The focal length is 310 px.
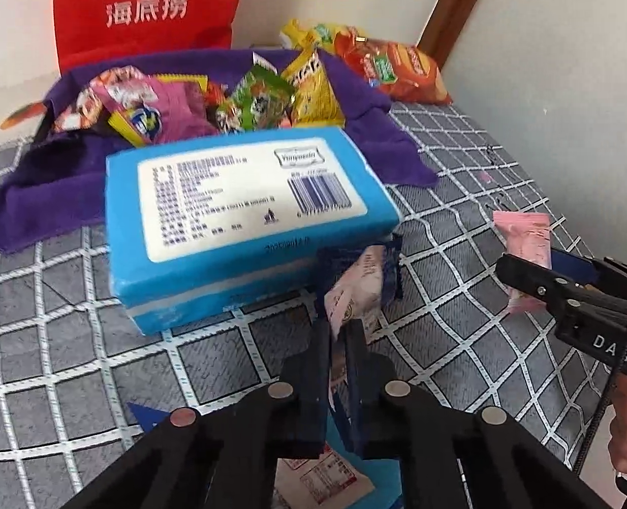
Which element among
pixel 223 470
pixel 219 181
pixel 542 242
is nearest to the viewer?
pixel 223 470

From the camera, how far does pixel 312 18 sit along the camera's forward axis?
0.43m

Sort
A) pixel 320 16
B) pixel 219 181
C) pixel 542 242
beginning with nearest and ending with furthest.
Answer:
pixel 219 181 < pixel 542 242 < pixel 320 16

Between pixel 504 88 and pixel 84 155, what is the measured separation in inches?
26.89

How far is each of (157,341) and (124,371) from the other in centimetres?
2.6

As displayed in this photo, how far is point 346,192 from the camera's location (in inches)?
6.58

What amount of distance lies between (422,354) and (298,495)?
0.12 m

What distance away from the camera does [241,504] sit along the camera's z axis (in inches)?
1.68

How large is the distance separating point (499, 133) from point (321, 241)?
584 mm

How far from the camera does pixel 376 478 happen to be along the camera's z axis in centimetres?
13.1

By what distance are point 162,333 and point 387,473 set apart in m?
0.14

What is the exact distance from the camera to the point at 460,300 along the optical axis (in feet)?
0.73

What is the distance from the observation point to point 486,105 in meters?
0.53

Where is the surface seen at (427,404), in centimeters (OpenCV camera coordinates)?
(2.8, 3.8, 6.9)

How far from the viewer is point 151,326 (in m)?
0.14

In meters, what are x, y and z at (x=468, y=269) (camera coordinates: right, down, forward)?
(0.131, 0.014, 0.241)

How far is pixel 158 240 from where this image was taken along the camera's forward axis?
12.4cm

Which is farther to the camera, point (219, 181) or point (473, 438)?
point (219, 181)

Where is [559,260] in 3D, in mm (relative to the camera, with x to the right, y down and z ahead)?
(172, 5, 170)

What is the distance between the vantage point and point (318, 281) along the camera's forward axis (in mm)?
176

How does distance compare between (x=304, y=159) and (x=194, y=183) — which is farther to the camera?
(x=304, y=159)

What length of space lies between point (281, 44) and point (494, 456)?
21.83 inches

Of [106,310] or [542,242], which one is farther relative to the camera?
[542,242]
